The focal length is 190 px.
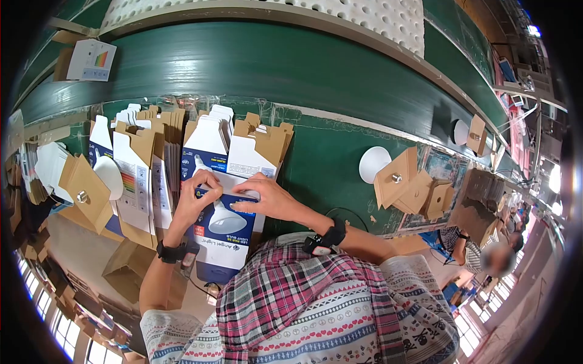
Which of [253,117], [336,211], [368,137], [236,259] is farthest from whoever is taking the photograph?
[336,211]

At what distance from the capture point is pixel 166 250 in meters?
0.273

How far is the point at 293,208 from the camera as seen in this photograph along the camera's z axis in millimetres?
336

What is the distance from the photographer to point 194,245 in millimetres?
344

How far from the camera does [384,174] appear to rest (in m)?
0.419

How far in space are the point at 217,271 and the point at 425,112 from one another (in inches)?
32.62

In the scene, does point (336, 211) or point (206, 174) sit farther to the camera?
point (336, 211)

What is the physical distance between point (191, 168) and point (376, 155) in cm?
51.3

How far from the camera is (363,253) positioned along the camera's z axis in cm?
32.4

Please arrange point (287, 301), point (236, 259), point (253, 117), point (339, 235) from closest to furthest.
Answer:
point (287, 301), point (339, 235), point (236, 259), point (253, 117)

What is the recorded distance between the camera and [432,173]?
0.595 metres

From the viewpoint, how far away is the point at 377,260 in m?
0.317

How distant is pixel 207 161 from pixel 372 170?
46.5cm

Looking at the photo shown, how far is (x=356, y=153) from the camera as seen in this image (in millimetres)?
515

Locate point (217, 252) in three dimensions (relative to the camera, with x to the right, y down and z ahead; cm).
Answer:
(-15.7, 17.3, 36.8)

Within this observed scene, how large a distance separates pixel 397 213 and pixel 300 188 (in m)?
0.419

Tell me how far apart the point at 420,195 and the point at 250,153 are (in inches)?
24.54

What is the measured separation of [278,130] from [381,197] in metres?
0.320

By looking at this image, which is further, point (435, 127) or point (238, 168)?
point (435, 127)

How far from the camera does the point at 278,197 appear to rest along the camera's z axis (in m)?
0.338

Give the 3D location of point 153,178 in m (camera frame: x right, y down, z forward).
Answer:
(-0.322, 0.010, 0.362)

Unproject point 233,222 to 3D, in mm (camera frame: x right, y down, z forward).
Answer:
(-109, 95, 349)

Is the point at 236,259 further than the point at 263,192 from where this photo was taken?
Yes
